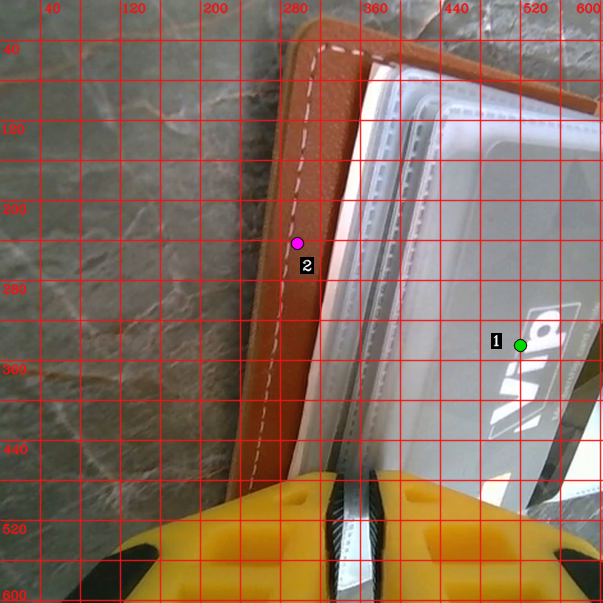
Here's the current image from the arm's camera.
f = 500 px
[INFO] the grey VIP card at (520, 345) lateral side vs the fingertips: right
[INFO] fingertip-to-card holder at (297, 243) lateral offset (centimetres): 0.8 to the left
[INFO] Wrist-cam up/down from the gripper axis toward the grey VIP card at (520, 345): up
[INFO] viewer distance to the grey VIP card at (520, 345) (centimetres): 9.7
